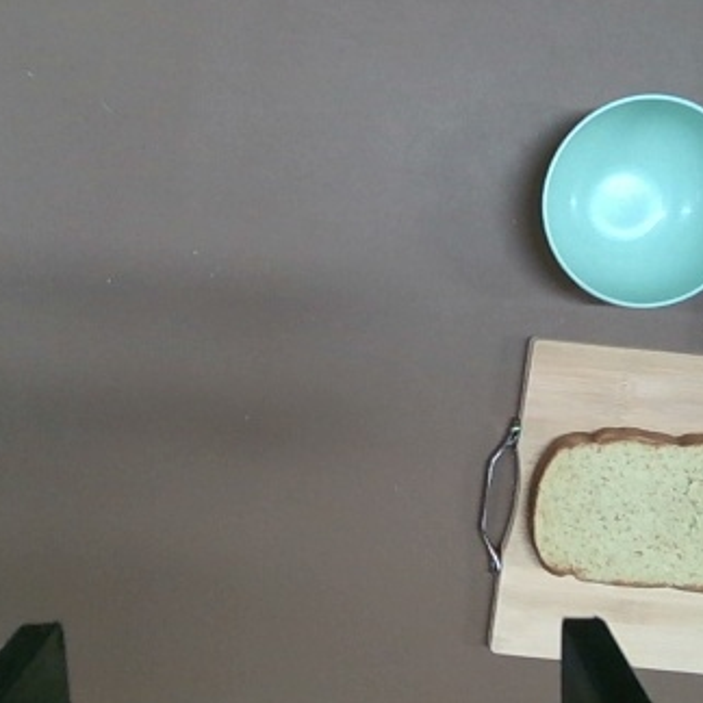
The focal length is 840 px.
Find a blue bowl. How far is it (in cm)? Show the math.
Location: (649, 183)
Opposite edges: (647, 96), (647, 307)
Apparent size = 307 - 96 = 211 px
Physical size ~ 13.4 cm
Depth = focal length * physical size / apparent size = 840 * 13.4 / 211 = 53.3 cm
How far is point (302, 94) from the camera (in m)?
0.569
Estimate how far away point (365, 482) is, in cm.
60.9
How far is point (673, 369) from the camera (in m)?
0.587
